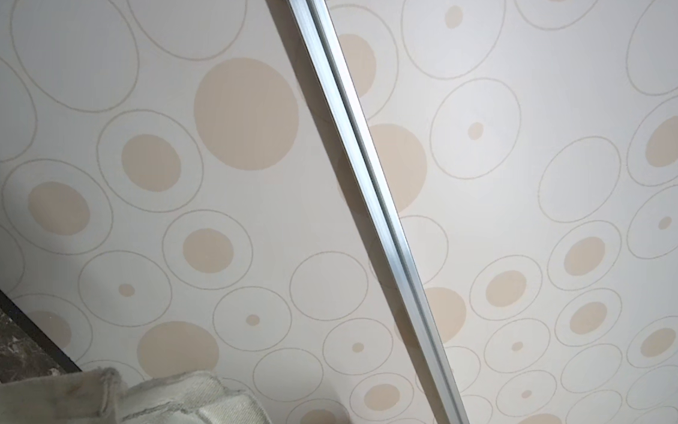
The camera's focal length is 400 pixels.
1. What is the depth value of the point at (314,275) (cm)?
Approximately 51.4 cm
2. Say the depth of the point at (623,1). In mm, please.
Approximately 434 mm
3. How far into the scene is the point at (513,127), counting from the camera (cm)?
Approximately 46.9 cm
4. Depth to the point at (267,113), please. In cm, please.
Approximately 42.8 cm
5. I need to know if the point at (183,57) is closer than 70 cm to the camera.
Yes
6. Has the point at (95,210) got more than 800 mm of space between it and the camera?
No
